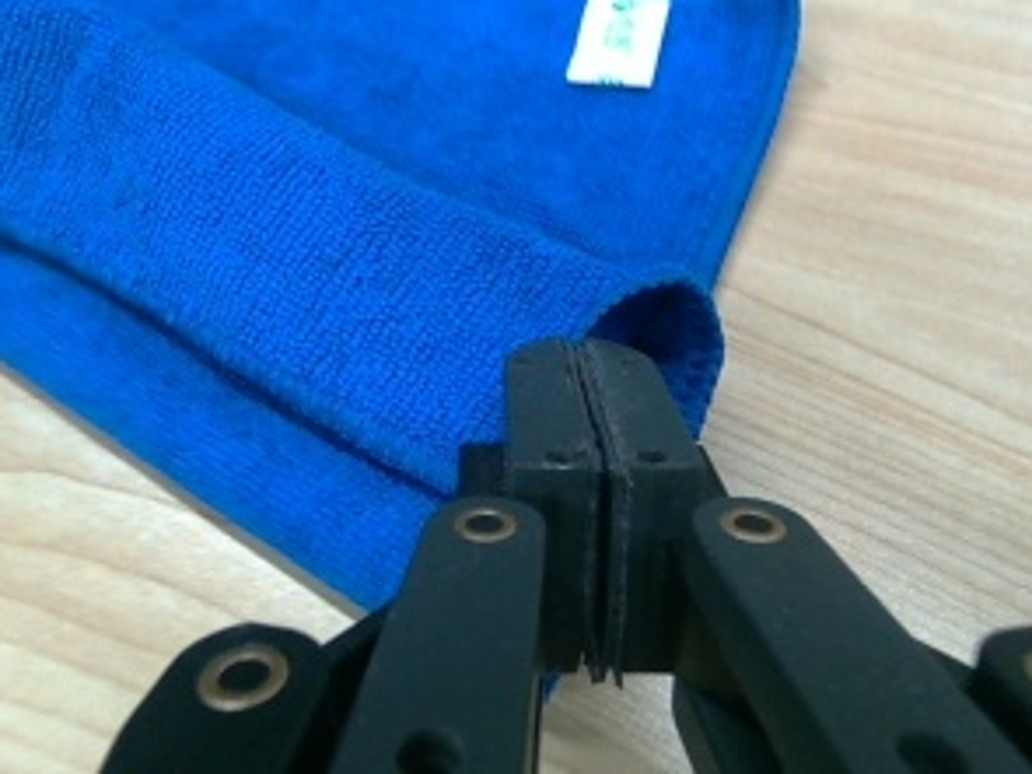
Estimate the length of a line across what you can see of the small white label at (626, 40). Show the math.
Physical size ≈ 2.0 cm
Opposite edges: (584, 31), (659, 48)
Size in the image = sqrt((659 - 584)^2 + (48 - 31)^2) = 77 px
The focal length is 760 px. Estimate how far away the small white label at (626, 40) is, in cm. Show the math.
Distance = focal length * physical size / size in the image = 760 * 2.0 / 77 = 19.7 cm
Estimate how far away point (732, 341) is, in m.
0.15
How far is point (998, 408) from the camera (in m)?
0.14
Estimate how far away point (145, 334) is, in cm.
15.7
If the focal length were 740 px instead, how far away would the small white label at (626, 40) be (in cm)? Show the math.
Distance = focal length * physical size / size in the image = 740 * 2.0 / 77 = 19.2 cm
